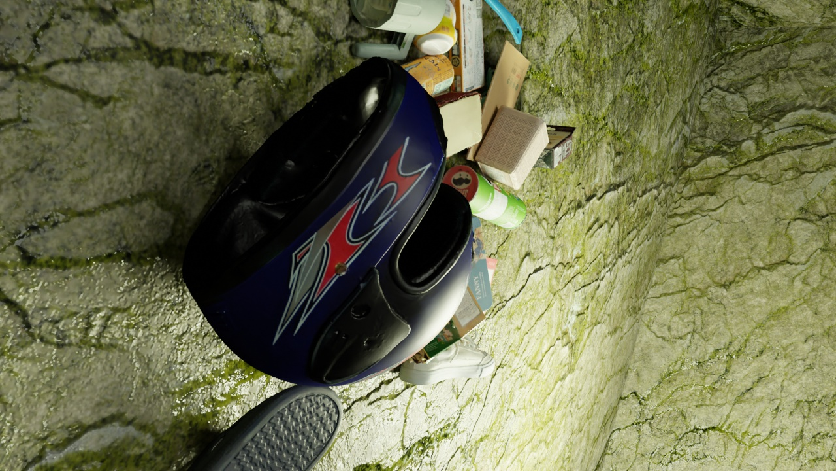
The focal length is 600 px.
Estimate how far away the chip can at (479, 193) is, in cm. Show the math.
Edge pixels: (445, 173), (522, 222)
Physical span across the view ≈ 16.6 cm
Span in pixels = √((522 - 445)² + (222 - 173)²) = 91 px
Distance = focal length × physical span / span in pixels = 600 × 16.6 / 91 = 109.5 cm
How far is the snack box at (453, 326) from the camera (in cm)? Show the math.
Edge pixels: (472, 292), (415, 363)
Physical span across the view ≈ 14.0 cm
Span in pixels = √((472 - 415)² + (363 - 292)²) = 91 px
Distance = focal length × physical span / span in pixels = 600 × 14.0 / 91 = 92.3 cm
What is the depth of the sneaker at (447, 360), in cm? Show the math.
Edge pixels: (398, 374), (494, 361)
Physical span across the view ≈ 17.2 cm
Span in pixels = √((494 - 398)² + (374 - 361)²) = 97 px
Distance = focal length × physical span / span in pixels = 600 × 17.2 / 97 = 106.4 cm
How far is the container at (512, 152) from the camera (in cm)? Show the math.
Edge pixels: (530, 114), (496, 181)
Physical span across the view ≈ 13.4 cm
Span in pixels = √((530 - 496)² + (181 - 114)²) = 75 px
Distance = focal length × physical span / span in pixels = 600 × 13.4 / 75 = 107.2 cm
